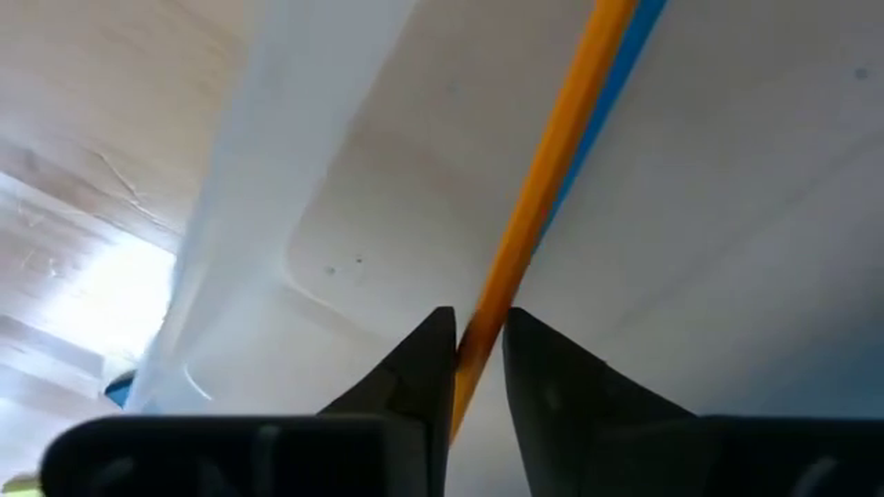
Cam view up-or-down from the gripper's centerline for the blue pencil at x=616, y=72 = up
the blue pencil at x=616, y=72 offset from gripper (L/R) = right: 0.030 metres
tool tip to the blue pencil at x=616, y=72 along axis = 0.015 metres
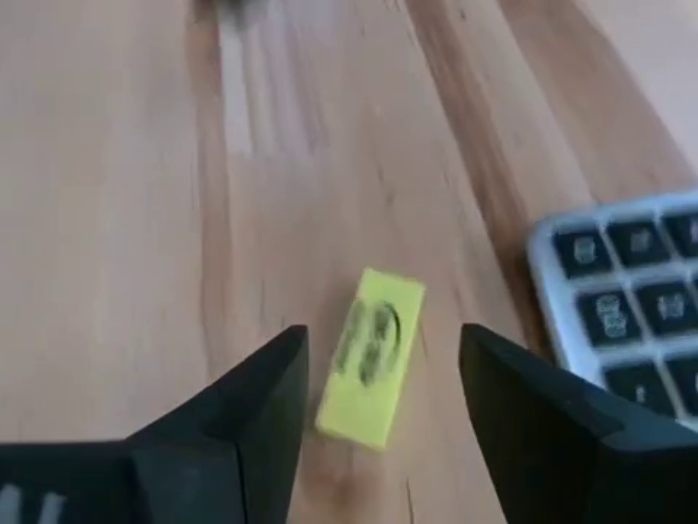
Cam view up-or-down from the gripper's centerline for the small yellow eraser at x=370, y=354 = down
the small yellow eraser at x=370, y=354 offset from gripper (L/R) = left: 0.004 metres
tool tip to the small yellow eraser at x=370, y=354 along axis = 0.022 metres
